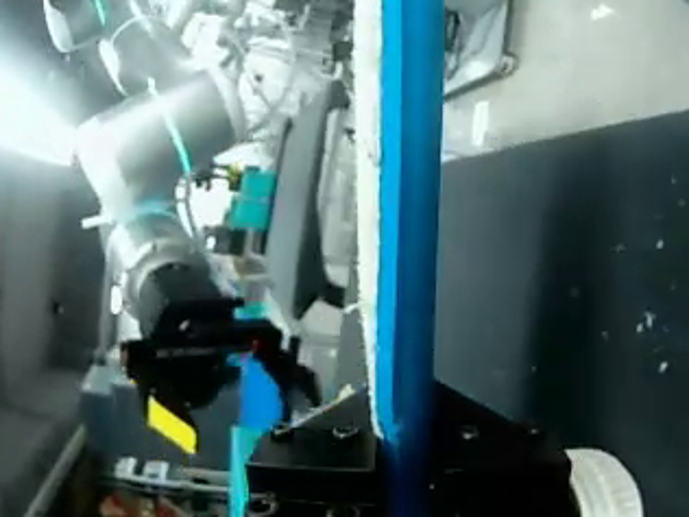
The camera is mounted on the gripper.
Query: What distance separates the white insole at (397, 212) from the camera?
A: 7 cm
B: 1 cm
C: 3 cm
Result: A
Query: What distance separates point (173, 230) from the camera?
A: 44 cm
B: 67 cm
Result: A
Query: What distance separates point (297, 289) from the camera?
A: 79 cm
B: 130 cm
Result: B
